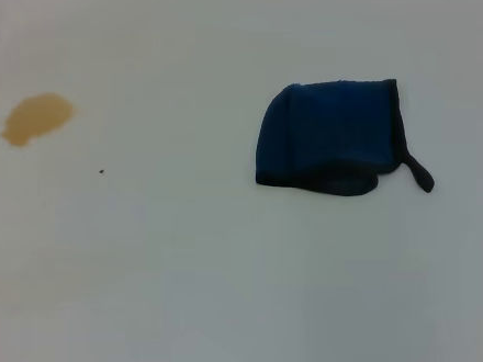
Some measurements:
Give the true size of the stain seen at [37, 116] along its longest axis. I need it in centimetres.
6.8 centimetres.
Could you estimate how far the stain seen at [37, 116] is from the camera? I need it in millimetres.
636 millimetres.
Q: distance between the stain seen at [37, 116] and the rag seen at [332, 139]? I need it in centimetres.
27.8 centimetres.
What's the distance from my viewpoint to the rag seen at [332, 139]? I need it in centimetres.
60.4 centimetres.
